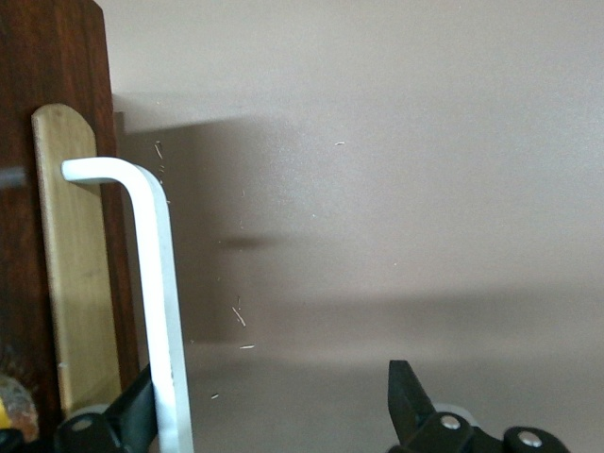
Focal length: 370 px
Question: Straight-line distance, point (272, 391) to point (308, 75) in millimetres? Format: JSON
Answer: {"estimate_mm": 237}

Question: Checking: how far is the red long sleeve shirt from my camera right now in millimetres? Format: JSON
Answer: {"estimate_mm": null}

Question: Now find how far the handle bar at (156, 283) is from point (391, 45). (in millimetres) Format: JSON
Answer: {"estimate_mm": 229}

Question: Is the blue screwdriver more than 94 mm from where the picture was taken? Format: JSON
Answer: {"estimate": null}

